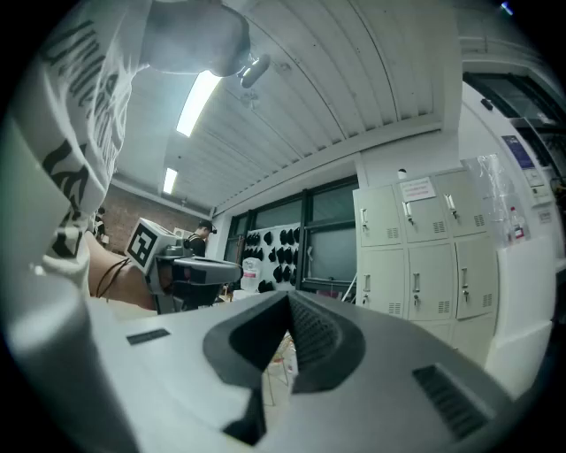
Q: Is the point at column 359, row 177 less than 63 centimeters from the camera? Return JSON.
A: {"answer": false}
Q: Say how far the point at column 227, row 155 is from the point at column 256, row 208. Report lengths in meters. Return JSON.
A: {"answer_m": 1.547}
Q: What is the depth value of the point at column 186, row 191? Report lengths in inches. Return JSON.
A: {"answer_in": 125.4}
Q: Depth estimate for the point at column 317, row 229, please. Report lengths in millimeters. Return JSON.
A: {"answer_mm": 1980}
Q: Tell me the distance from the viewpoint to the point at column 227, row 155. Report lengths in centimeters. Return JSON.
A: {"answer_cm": 200.4}
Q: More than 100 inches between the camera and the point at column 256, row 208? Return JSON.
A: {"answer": true}
